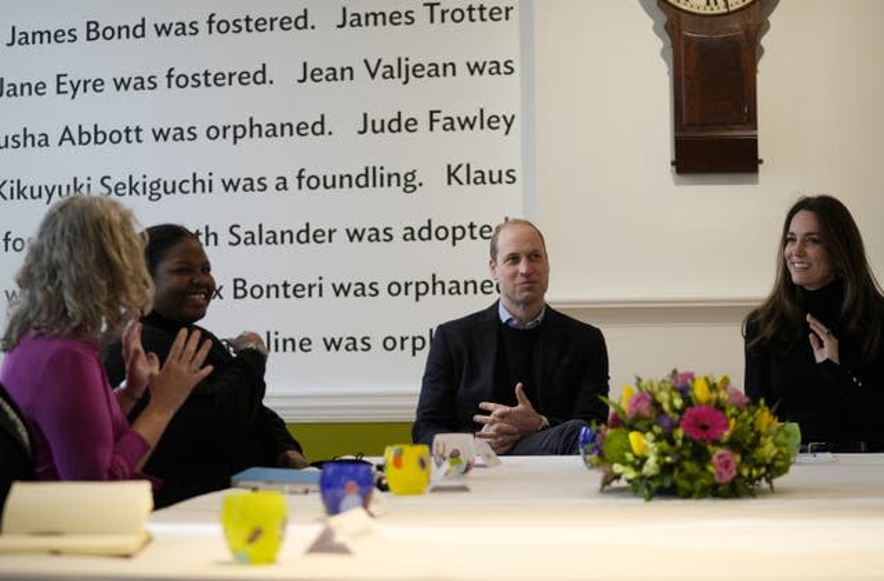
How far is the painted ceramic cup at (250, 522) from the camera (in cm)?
152.0
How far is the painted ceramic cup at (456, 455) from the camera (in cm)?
272.7
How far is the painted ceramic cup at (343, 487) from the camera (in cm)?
194.1
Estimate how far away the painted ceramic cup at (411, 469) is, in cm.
235.4
